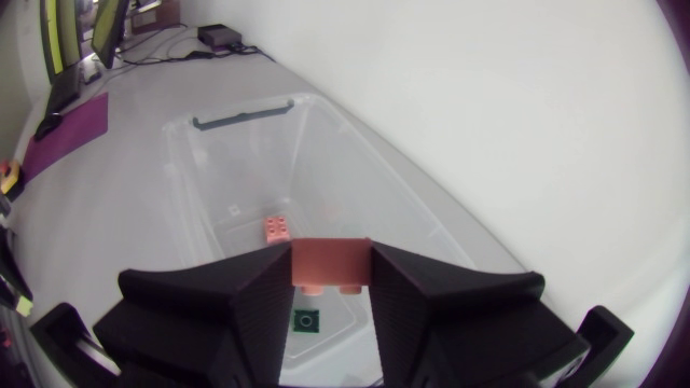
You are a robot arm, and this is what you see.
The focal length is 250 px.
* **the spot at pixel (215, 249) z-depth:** 30.4 cm
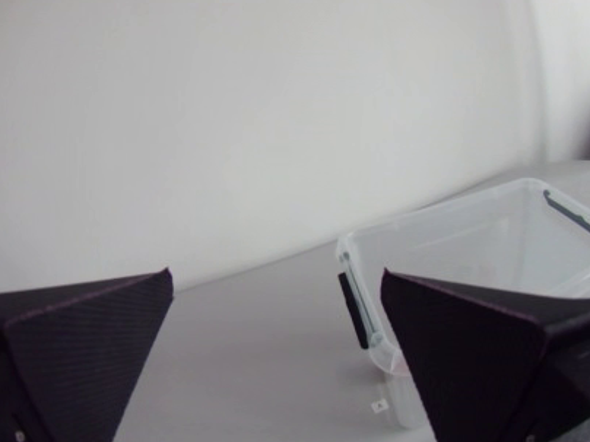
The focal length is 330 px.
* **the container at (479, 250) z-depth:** 37.5 cm
